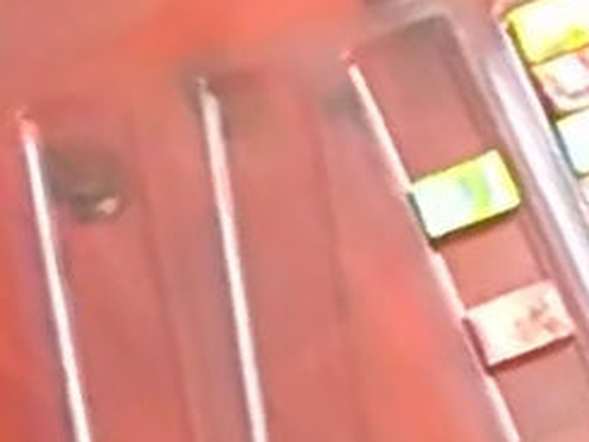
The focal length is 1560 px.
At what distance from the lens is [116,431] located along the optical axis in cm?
40.4

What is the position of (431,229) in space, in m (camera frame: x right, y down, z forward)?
(0.036, 0.002, 0.410)

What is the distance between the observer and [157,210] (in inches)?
16.51

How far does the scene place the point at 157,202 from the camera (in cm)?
42.0

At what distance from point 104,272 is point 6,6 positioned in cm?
8.4

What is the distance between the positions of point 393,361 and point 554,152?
0.233ft

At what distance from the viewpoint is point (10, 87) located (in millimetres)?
430

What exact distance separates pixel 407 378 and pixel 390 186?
52 mm

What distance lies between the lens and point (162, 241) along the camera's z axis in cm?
41.7

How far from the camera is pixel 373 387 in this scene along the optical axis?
0.400 m

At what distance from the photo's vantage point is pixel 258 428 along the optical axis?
0.403 meters

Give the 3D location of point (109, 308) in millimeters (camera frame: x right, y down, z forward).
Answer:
(-49, 23, 413)

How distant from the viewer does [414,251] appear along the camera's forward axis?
409 mm

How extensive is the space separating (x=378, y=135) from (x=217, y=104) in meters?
0.045

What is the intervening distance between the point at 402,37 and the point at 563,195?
63 millimetres

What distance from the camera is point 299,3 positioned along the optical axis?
1.433 ft

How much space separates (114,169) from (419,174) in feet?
0.270

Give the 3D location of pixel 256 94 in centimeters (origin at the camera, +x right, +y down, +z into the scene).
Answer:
(-1.0, -3.4, 42.7)
